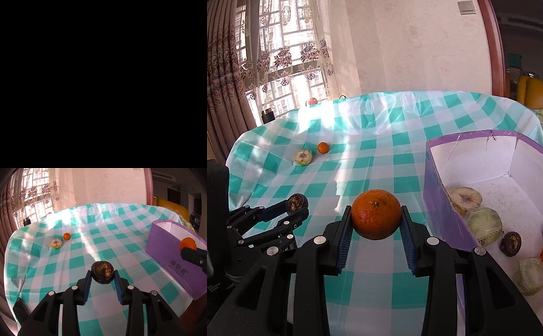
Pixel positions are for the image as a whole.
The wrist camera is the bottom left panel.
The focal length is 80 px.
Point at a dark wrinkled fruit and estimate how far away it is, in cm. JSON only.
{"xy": [102, 274], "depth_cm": 10.7}
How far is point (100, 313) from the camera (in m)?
0.135
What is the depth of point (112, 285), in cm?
18.9
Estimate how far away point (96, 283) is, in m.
0.199
